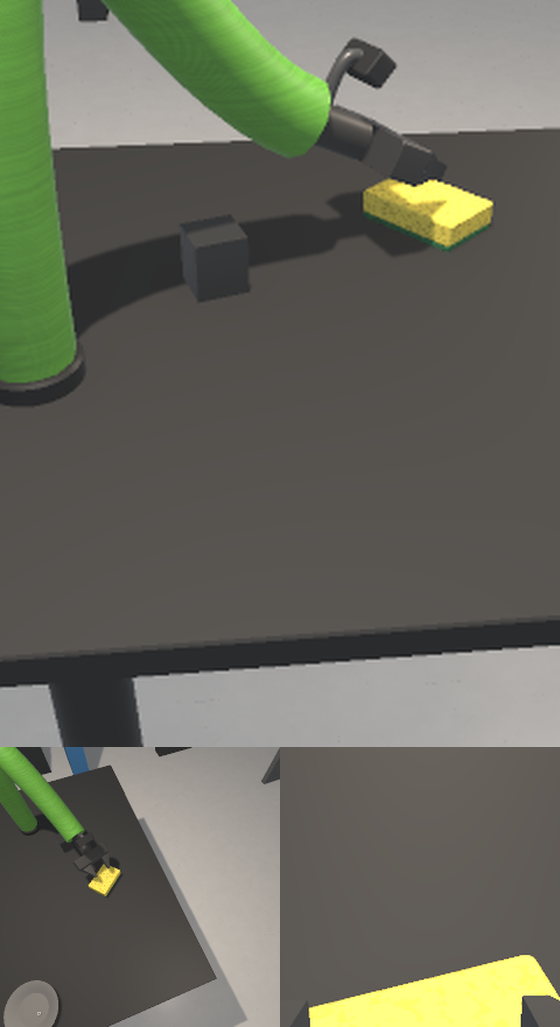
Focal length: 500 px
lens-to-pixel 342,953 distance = 21.7 cm
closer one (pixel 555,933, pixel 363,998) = pixel 363,998
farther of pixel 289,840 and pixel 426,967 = pixel 289,840
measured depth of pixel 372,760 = 34.1 cm
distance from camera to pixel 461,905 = 24.3 cm
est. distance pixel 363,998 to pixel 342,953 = 5.5 cm
